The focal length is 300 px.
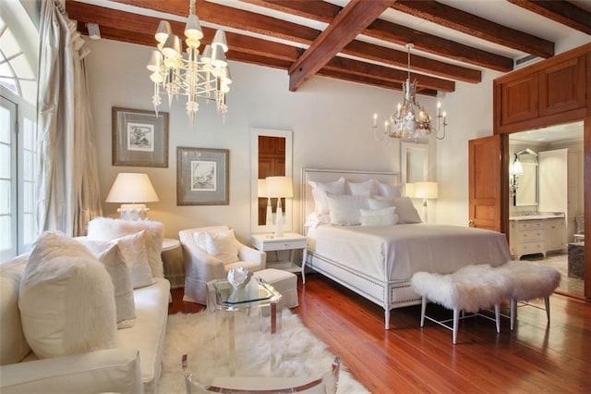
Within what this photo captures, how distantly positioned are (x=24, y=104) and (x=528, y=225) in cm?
686

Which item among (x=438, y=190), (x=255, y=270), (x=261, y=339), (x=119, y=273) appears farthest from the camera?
(x=438, y=190)

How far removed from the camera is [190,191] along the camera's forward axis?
3.77m

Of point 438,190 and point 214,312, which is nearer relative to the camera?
point 214,312

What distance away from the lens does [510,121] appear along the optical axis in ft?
13.3

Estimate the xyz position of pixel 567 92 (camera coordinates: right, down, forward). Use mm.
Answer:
(3146, -1212, 3420)

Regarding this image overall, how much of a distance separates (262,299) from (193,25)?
188 cm

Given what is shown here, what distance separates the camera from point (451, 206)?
5070mm

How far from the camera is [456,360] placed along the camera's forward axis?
2064 mm

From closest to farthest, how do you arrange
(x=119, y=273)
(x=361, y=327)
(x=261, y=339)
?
(x=119, y=273), (x=261, y=339), (x=361, y=327)

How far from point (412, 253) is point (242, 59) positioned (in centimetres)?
313

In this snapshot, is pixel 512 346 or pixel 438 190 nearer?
pixel 512 346

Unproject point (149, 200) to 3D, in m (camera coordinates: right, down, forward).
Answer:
(-1.51, 0.03, 3.05)

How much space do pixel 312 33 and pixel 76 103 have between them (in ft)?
7.99

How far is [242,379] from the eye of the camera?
4.06 feet

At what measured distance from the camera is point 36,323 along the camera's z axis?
1.04 metres

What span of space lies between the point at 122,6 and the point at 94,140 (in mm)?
1396

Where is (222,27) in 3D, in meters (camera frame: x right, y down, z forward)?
(-0.82, -1.88, 3.28)

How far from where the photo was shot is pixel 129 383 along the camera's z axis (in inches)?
41.0

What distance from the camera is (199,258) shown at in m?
2.94

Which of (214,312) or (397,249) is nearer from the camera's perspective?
(214,312)

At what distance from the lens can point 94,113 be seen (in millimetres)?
3340

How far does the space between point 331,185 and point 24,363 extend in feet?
12.0
